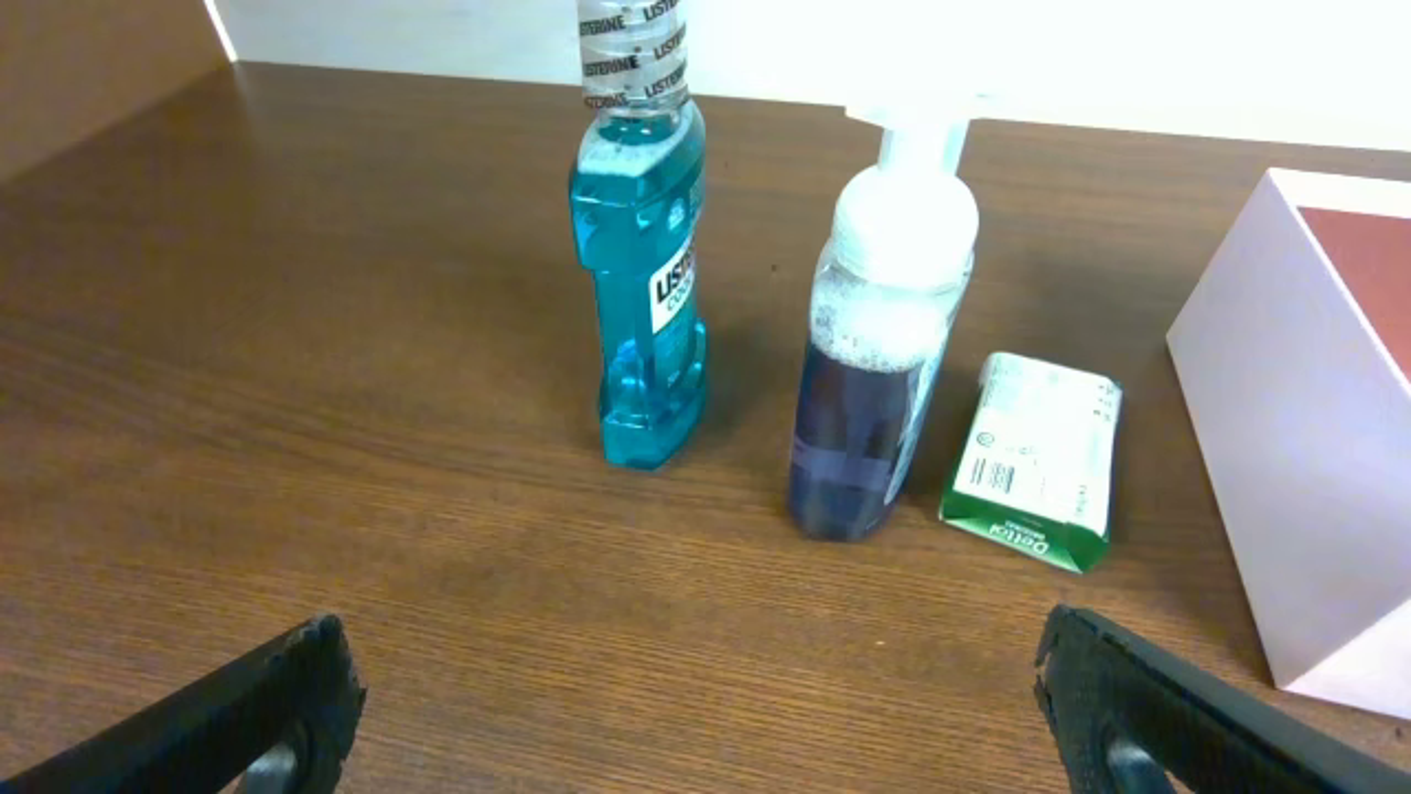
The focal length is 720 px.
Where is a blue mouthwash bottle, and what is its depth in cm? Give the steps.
Location: (642, 287)
Endpoints: (574, 235), (695, 234)
Apparent size = sqrt((695 - 574)^2 + (235 - 234)^2) = 121 px
True size: about 4.1 cm
Depth = focal length * true size / apparent size = 720 * 4.1 / 121 = 24.4 cm
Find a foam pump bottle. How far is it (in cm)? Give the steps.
Location: (885, 331)
Endpoints: (810, 302), (946, 344)
Apparent size = sqrt((946 - 810)^2 + (344 - 302)^2) = 142 px
True size: about 4.3 cm
Depth = focal length * true size / apparent size = 720 * 4.3 / 142 = 21.8 cm
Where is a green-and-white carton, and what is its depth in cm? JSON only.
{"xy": [1037, 448], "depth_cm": 27.0}
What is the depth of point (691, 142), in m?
0.225
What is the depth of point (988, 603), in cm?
25.5
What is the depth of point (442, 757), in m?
0.216
